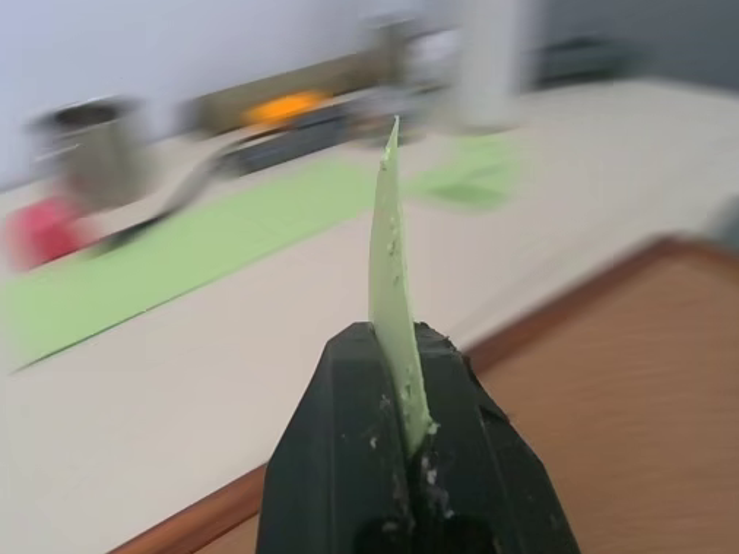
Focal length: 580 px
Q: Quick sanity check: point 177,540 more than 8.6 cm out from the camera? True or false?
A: True.
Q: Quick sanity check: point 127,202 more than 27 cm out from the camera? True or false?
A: True.
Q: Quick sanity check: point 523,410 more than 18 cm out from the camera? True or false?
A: True.
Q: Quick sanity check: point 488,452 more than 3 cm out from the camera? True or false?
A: True.
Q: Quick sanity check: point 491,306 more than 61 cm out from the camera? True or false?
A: False.
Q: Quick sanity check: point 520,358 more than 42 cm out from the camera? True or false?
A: False.
